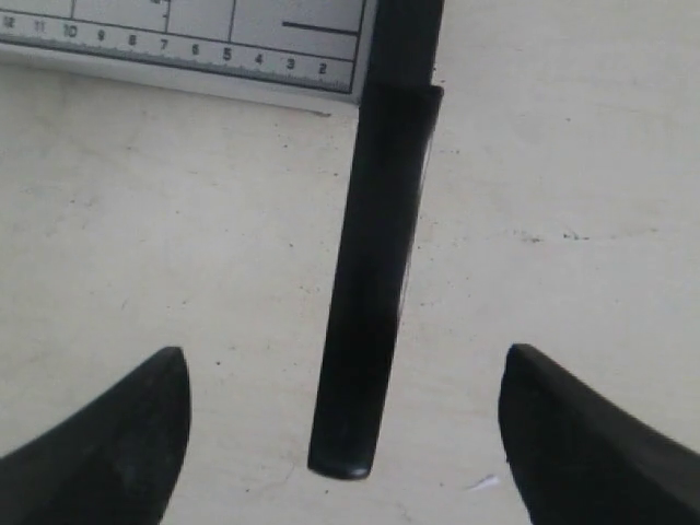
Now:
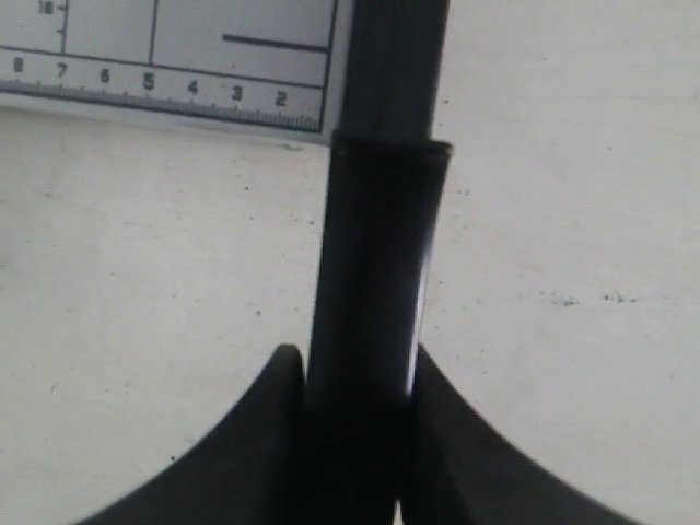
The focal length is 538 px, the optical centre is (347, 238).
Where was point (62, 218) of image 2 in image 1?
[140, 167]
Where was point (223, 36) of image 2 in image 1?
[283, 22]
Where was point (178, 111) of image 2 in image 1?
[247, 75]
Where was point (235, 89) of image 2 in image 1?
[289, 61]
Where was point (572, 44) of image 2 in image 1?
[539, 40]
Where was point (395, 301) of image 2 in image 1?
[408, 187]
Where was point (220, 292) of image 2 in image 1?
[262, 228]
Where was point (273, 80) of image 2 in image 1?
[317, 55]
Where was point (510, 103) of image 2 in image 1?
[491, 84]
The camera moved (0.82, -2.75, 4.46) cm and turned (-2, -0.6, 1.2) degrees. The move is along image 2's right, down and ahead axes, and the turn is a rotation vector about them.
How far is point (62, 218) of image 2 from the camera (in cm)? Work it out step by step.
Same point in image 1: (140, 167)
Lens distortion: small
Without the rotation = (140, 167) rotated by (2, 0.6, -1.2) degrees = (144, 152)
Shift in x = 144 − 62 = 82 px
Pixels from centre = 144 − 347 = -203 px
Depth = (focal length × move right − pixels from centre × move ahead) ÷ shift = (538 × 0.82 − (-203) × 4.46) ÷ 82 = (441.16 − (-905.38)) ÷ 82 = 1346.54 ÷ 82 = 16.4 cm
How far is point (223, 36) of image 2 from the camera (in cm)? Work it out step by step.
Same point in image 1: (283, 22)
Lens distortion: small
Without the rotation = (283, 22) rotated by (2, 0.6, -1.2) degrees = (283, 2)
Shift in x = 283 − 223 = 60 px
Pixels from centre = 283 − 347 = -64 px
Depth = (focal length × move right − pixels from centre × move ahead) ÷ shift = (538 × 0.82 − (-64) × 4.46) ÷ 60 = (441.16 − (-285.44)) ÷ 60 = 726.6 ÷ 60 = 12.1 cm
